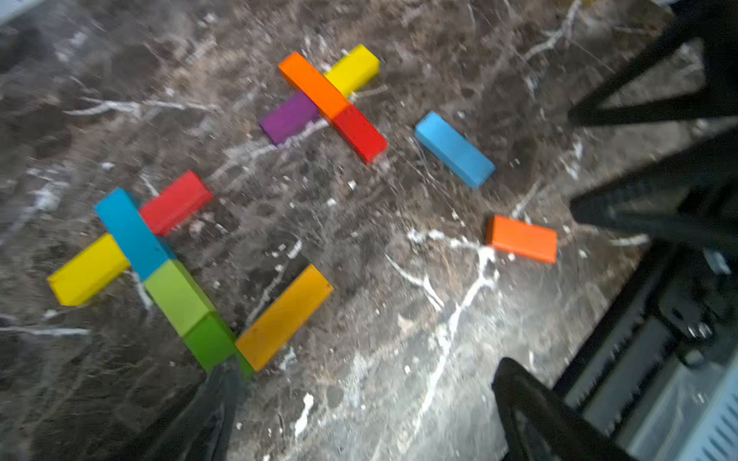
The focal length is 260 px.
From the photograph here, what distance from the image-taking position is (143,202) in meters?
0.265

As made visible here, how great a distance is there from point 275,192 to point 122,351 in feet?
0.620

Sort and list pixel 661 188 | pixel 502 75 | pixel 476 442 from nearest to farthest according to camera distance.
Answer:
pixel 661 188
pixel 476 442
pixel 502 75

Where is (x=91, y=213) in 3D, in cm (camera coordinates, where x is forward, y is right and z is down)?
(26.1, -27.4, -1.0)

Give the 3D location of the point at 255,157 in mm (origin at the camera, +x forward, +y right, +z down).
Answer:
(280, -116, -67)

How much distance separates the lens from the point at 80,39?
0.313 m

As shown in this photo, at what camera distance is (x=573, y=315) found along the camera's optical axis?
0.246 m

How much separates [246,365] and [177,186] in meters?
0.173

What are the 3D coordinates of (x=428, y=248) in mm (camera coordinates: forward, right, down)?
(259, 66, 23)

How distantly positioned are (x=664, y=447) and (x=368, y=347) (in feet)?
0.854

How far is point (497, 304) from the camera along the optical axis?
24.7cm

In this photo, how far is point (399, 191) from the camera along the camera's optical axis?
0.898 feet

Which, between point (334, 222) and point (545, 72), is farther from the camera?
point (545, 72)

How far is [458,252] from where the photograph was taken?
259 millimetres

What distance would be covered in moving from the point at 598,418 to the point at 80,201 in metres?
0.527

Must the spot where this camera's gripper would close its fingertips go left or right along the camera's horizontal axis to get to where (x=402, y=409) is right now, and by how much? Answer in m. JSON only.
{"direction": "right", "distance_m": 0.034}

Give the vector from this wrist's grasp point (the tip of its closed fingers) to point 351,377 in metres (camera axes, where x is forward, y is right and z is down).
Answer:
(0.134, -0.010, 0.077)

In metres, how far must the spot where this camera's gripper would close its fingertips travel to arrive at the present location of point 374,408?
0.163

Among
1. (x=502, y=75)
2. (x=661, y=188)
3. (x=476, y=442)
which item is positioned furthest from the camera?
(x=502, y=75)

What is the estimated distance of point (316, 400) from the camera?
22.4 centimetres

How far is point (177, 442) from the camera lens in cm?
6.5

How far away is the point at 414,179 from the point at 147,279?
0.881 ft

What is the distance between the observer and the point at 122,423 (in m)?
0.217

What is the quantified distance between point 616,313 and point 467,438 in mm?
182

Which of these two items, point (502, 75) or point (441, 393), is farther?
point (502, 75)

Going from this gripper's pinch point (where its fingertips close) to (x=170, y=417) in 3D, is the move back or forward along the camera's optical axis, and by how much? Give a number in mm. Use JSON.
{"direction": "back", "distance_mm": 28}

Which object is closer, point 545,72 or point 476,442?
point 476,442
